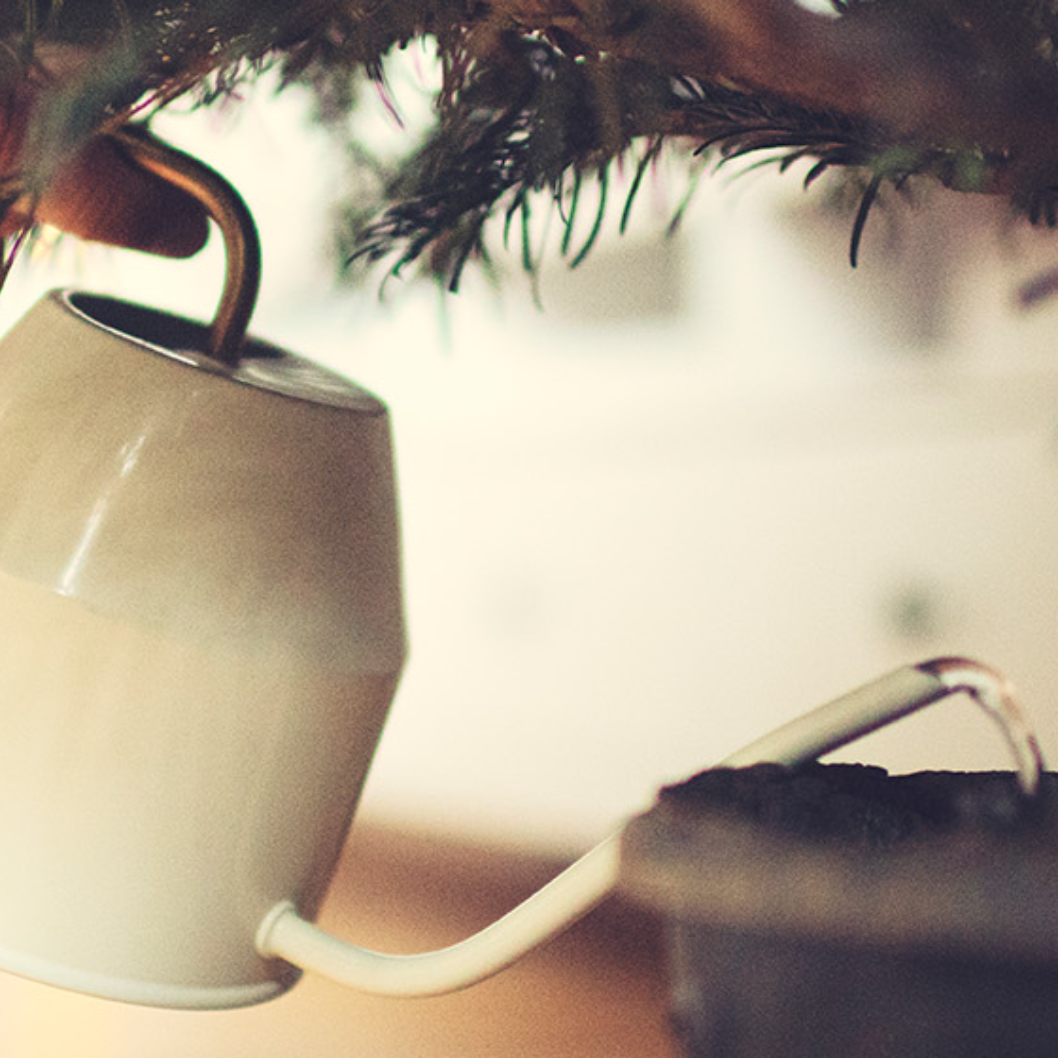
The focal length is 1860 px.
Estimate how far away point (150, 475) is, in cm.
38.2
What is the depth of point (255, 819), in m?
0.39
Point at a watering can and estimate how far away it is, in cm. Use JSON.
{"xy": [152, 665], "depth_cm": 37.3}
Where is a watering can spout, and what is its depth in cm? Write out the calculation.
Position in the image: (605, 854)
Endpoints: (316, 975), (1004, 684)
Apparent size = √((1004 - 316)² + (975 - 684)²) = 747 px
True size ≈ 14.1 cm
Distance from the camera = focal length · true size / apparent size = 1860 · 14.1 / 747 = 35.1 cm
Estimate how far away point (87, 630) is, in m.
0.37
